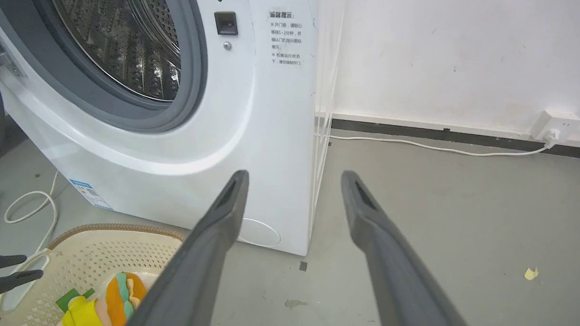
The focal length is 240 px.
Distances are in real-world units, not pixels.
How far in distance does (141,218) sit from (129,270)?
0.146 m

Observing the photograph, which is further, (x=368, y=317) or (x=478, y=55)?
(x=478, y=55)

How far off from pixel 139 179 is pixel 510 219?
2.955 feet

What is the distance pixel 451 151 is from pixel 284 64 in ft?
2.528

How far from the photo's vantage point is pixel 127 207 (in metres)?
0.582

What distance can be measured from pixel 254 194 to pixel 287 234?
0.412 ft

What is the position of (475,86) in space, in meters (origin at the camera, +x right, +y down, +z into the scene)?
(0.546, -0.227, 0.678)

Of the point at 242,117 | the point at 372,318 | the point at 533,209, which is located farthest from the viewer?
the point at 533,209

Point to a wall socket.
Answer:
(554, 123)

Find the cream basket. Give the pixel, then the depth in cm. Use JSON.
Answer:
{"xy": [103, 228], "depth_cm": 44.6}

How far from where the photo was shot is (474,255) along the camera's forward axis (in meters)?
0.538

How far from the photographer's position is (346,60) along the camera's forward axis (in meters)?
0.725

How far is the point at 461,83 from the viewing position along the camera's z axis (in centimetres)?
68.4

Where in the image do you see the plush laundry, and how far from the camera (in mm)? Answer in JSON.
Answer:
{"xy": [113, 299], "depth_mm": 404}

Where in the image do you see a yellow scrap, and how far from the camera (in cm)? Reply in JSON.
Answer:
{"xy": [530, 273], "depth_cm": 49.9}

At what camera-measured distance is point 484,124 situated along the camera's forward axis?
2.440 feet

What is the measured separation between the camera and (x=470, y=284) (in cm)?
49.3

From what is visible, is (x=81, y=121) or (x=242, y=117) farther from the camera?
(x=81, y=121)

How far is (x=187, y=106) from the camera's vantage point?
0.327m

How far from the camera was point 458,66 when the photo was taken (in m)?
0.656

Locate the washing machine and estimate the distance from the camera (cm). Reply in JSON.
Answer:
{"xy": [222, 114], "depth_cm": 32.4}

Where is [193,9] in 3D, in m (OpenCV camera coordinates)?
(-0.101, -0.161, 0.241)
